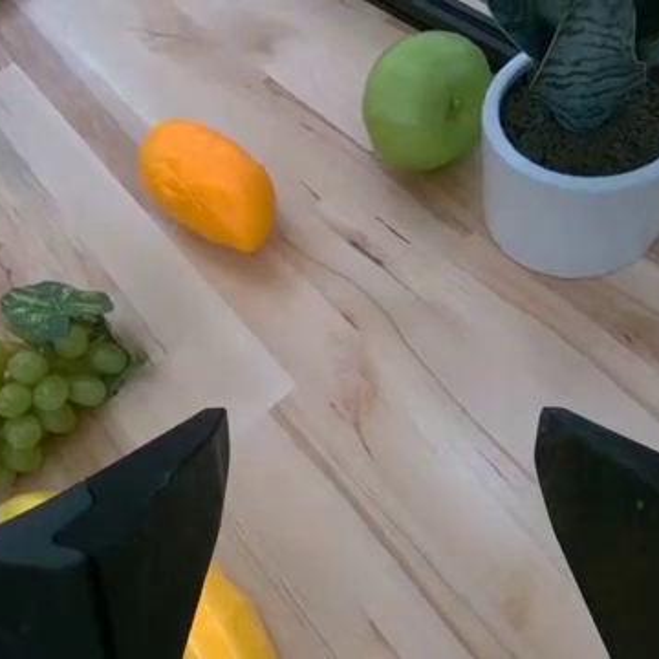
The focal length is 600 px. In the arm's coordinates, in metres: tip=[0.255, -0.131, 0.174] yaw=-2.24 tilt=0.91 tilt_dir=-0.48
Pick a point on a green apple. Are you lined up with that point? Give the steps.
Green apple: pixel (427, 81)
Going straight down, the gripper lands at: (454, 578)
Gap right in the image: about 0.015 m (as if seen from straight overhead; perspective puts the point's pixel left of the landing spot)
Gap up in the image: about 0.230 m
Image right, in the arm's axes = (cos(yaw), sin(yaw)) = (cos(-2.24), sin(-2.24)) = (-0.620, -0.784)
Image up, in the arm's axes = (-sin(yaw), cos(yaw)) = (0.784, -0.620)
Move = gap right * image right + gap up * image up = 0.015 * (-0.620, -0.784) + 0.230 * (0.784, -0.620) = (0.171, -0.154) m
Goal = tip + move = (0.255, -0.131) + (0.171, -0.154) = (0.426, -0.285) m
Distance to move = sqrt(0.171^2 + (-0.154)^2) = 0.230 m
Lined up (within 0.02 m)? 0.230 >= 0.02, so no
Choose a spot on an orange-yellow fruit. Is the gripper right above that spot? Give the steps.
Orange-yellow fruit: pixel (207, 183)
Going straight down, the gripper lands at: (454, 578)
Gap right in the image: about -0.110 m
Gap up in the image: about 0.199 m
Image right, in the arm's axes = (cos(yaw), sin(yaw)) = (cos(-2.24), sin(-2.24)) = (-0.620, -0.784)
Image up, in the arm's axes = (-sin(yaw), cos(yaw)) = (0.784, -0.620)
Move = gap right * image right + gap up * image up = -0.110 * (-0.620, -0.784) + 0.199 * (0.784, -0.620) = (0.224, -0.037) m
Goal = tip + move = (0.255, -0.131) + (0.224, -0.037) = (0.479, -0.168) m
Distance to move = sqrt(0.224^2 + (-0.037)^2) = 0.227 m
Lined up (within 0.02 m)? 0.227 >= 0.02, so no
